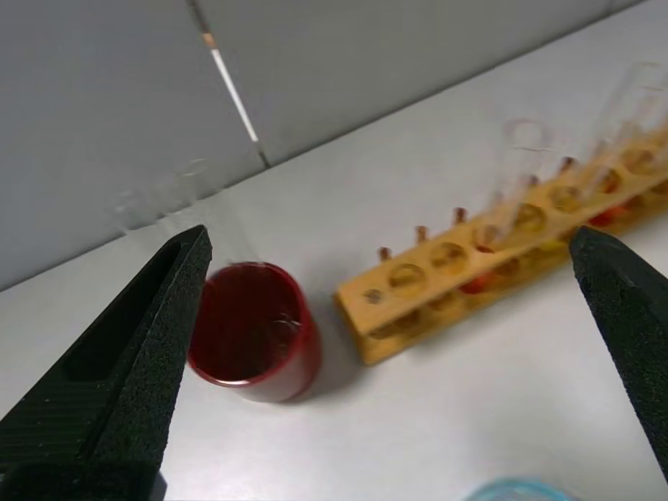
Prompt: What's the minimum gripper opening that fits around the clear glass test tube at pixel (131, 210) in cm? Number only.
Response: 3.8

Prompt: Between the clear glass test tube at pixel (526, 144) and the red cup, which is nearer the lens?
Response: red cup

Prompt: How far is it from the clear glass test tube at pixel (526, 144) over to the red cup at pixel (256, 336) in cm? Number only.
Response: 29.9

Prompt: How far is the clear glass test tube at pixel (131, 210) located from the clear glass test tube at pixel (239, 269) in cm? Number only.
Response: 18.4

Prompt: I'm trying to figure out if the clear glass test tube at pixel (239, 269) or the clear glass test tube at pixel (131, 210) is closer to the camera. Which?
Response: clear glass test tube at pixel (239, 269)

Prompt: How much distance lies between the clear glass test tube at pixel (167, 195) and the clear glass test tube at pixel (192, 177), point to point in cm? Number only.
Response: 2.9

